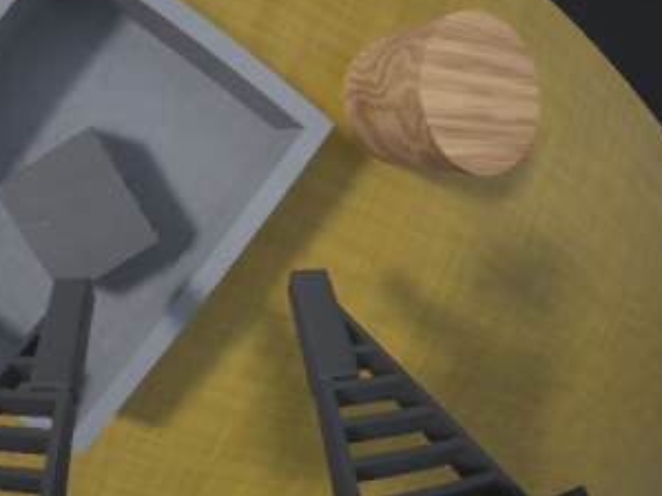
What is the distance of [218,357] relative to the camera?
186 millimetres

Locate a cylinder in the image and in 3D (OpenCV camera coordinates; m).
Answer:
(446,96), at (0.036, -0.044, 0.139)

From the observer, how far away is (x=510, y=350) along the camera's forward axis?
25.4 cm

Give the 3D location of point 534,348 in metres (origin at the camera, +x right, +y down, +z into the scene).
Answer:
(0.121, 0.058, 0.263)

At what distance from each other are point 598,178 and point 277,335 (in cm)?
20.8

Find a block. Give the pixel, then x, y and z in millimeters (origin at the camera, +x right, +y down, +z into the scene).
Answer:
(78, 209), at (-76, -11, 131)

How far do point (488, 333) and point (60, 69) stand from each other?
0.752ft

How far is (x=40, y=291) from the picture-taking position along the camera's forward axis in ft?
0.49

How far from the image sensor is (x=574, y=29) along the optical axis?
0.760ft

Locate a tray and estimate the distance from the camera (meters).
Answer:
(32, 100), 0.135 meters

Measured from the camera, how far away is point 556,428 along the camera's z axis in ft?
0.97

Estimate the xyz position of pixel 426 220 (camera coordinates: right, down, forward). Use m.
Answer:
(0.042, -0.012, 0.211)

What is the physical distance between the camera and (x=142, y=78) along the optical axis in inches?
5.88

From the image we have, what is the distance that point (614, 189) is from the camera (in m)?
0.27

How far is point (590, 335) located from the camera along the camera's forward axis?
28.6 centimetres
